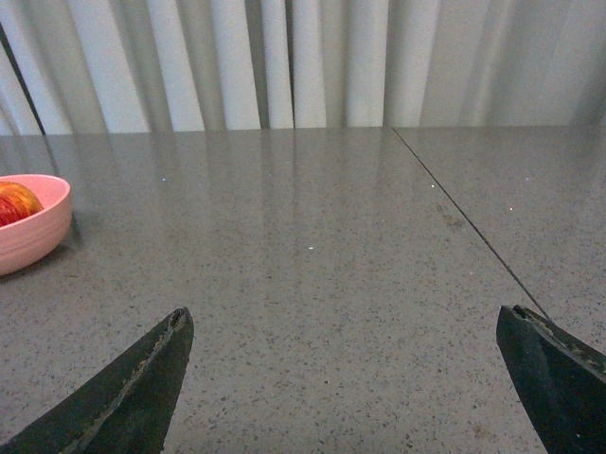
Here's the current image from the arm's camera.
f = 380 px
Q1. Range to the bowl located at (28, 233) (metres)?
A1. 0.295m.

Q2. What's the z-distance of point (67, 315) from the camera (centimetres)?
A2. 28.0cm.

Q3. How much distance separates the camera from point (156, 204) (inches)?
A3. 17.4in.

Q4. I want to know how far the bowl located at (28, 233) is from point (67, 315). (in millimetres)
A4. 76mm.

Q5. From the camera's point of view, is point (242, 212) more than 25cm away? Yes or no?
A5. Yes.

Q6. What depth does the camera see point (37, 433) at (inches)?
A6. 2.3in.

